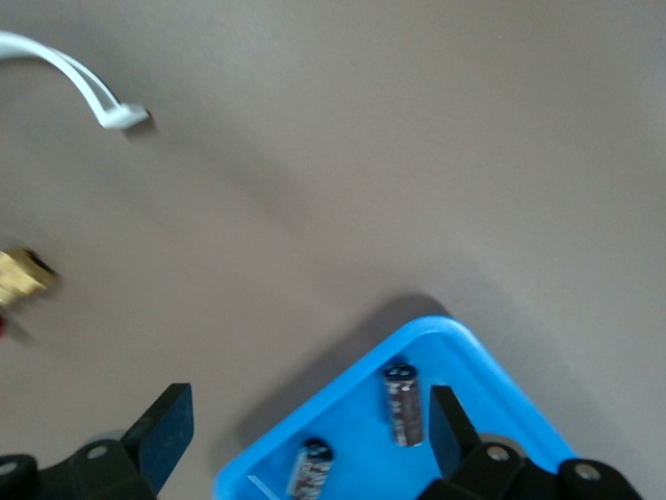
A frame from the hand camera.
camera to pixel (325, 334) distance pls
=> 0.343 meters
what is distance of the capacitors at pixel (310, 469) to the camera
=> 0.333 meters
What's the camera's distance to pixel (34, 328)?
=> 0.344 meters
How much distance separates the camera from pixel (590, 224)?
=> 0.321 meters
Tell me how far into the scene pixel (127, 244) sits, measured from the camera.
=> 0.329 meters
camera to pixel (380, 479) distance pls
=> 0.369 meters
Pixel (511, 363) — depth?
=> 0.346 meters
what depth is pixel (353, 393) at
=> 0.351 meters
